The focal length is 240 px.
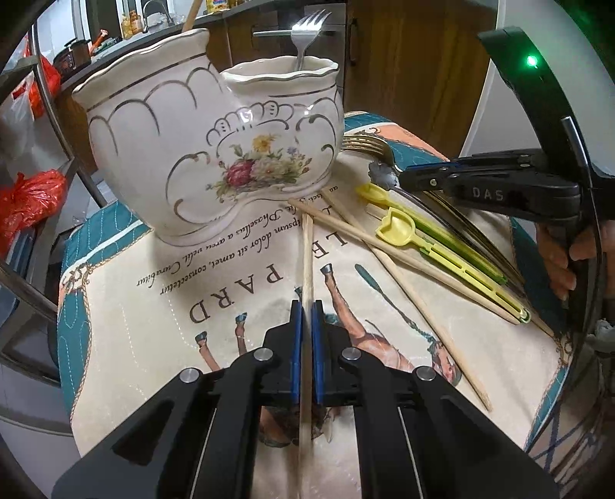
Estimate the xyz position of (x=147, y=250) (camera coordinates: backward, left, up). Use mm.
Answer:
(-153, 121, 2)

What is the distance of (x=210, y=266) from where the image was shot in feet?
0.477

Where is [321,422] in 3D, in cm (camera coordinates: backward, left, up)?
(-9.3, -0.8, -8.2)

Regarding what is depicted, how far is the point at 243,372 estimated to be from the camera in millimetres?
70

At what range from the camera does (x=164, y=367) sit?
107 mm

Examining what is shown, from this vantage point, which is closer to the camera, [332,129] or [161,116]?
[161,116]

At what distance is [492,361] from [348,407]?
0.097 meters

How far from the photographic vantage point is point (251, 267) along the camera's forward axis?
14.5cm

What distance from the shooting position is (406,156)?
0.216 metres

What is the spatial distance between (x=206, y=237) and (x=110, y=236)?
10.6 cm

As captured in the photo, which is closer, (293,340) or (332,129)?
(293,340)

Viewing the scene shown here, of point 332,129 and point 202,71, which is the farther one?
point 332,129

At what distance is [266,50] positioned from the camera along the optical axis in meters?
0.752

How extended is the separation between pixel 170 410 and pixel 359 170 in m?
0.214

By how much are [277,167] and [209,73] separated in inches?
2.91

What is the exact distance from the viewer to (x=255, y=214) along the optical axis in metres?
0.170

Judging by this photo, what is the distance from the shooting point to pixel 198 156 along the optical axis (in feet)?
0.340

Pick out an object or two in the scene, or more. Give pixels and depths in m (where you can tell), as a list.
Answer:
- cloth (153, 307): 0.128 m
- fork (303, 38)
- holder (215, 141): 0.107 m
- chopstick (306, 261): 0.146 m
